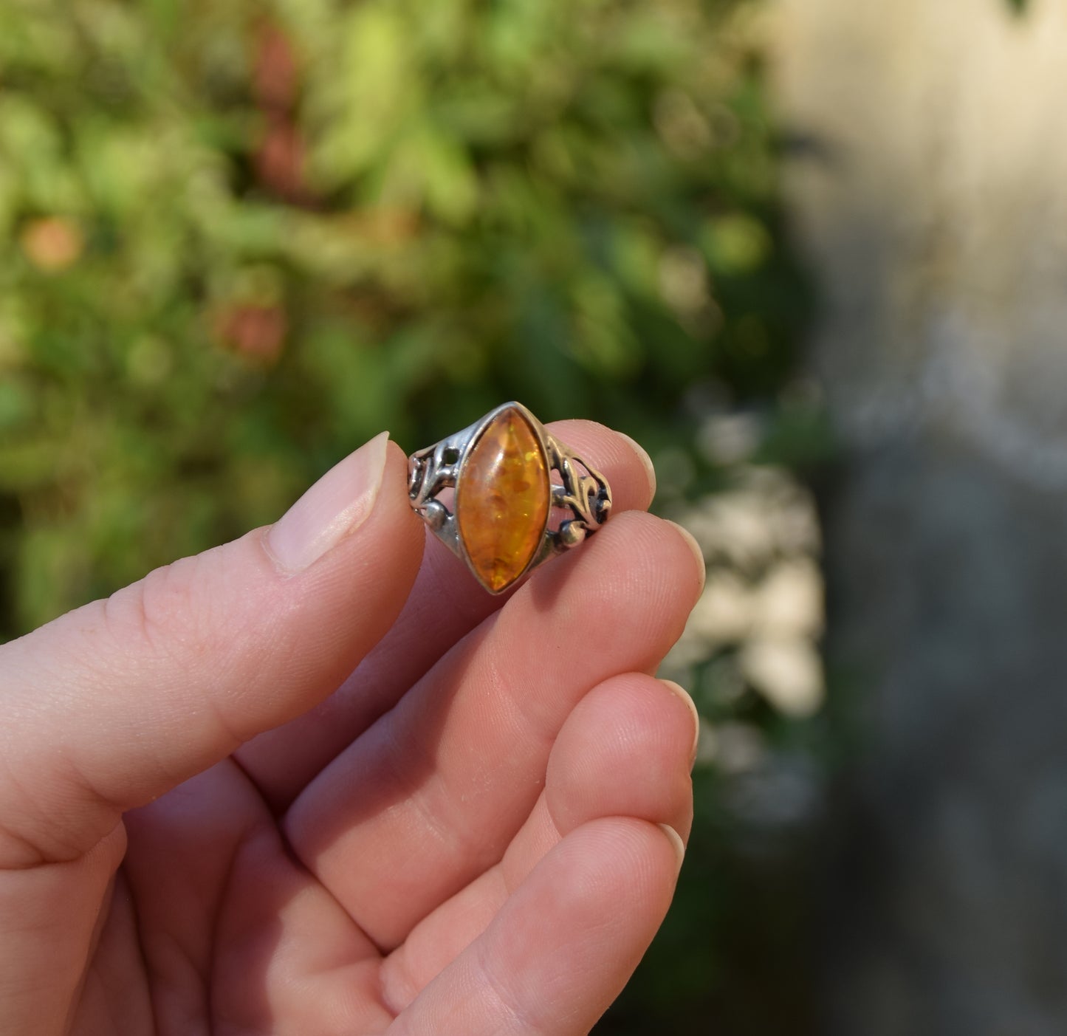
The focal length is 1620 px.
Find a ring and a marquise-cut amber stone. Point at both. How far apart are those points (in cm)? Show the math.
Ring: at (506, 494), depth ~ 15.8 cm
Marquise-cut amber stone: at (503, 501), depth ~ 15.8 cm
Difference across the image ~ 0.1 cm
Depth difference = 15.8 - 15.8 = 0.0 cm
Total distance = sqrt(difference across the image**2 + depth difference**2) = sqrt(0.1**2 + 0.0**2) = 0.1 cm
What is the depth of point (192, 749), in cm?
15.3
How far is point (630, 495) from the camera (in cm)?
17.4
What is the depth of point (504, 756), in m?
0.172
